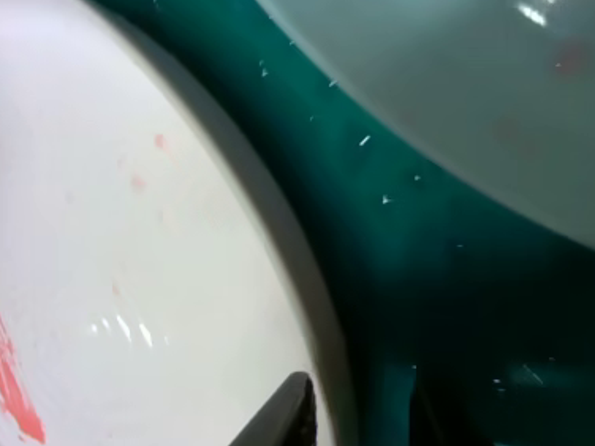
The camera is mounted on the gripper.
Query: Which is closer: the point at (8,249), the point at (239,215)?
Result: point at (239,215)
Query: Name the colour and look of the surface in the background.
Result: Dark teal green with small pale specks
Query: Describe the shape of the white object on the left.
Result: It has a smooth, curved edge, like part of a large circle or oval.
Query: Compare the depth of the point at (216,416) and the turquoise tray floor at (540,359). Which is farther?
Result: point at (216,416)
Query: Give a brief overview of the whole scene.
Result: A close-up view shows a white, curved object with reddish marks on the left and another pale, rounded object at the upper right. Between them is a dark teal surface scattered with small light specks. Two dark tips, probably the gripper's fingers, show at the bottom edge.
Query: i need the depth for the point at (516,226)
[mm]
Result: 78
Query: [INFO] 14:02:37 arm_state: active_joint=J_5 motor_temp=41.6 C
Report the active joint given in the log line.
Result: J_5
